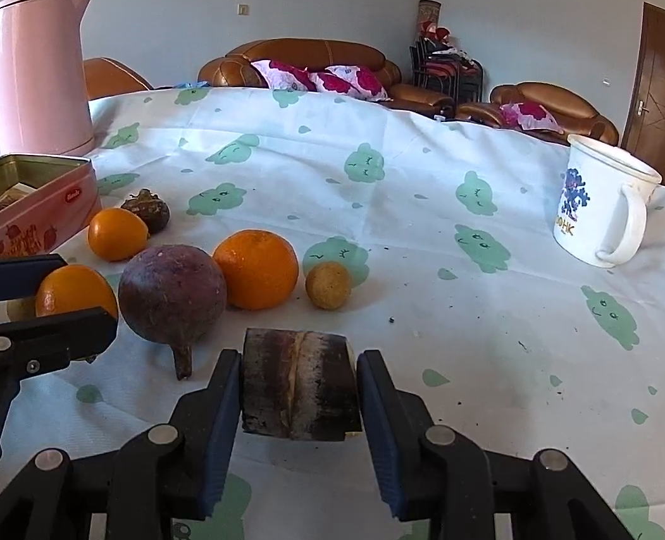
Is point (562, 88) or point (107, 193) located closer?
point (107, 193)

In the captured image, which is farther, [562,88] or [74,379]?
[562,88]

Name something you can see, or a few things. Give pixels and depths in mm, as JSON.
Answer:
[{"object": "brown cut chunk", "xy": [297, 382], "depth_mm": 108}]

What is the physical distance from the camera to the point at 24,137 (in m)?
0.336

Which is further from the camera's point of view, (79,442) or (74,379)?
(74,379)

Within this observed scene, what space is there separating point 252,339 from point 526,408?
0.135 metres

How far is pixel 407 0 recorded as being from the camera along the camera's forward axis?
3591 millimetres

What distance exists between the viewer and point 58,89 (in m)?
0.339

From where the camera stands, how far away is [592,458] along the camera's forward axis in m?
0.137

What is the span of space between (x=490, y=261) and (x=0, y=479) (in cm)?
31.4

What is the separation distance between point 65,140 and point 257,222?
307 mm

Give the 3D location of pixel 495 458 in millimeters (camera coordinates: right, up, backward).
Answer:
(39, -43, -77)

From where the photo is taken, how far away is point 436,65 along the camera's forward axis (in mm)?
3505

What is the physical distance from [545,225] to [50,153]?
55.9cm

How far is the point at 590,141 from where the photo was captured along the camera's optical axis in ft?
0.978

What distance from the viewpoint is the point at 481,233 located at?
30.3 cm

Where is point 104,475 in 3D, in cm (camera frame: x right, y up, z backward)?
(-4.8, -4.5, -6.4)

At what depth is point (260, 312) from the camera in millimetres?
203
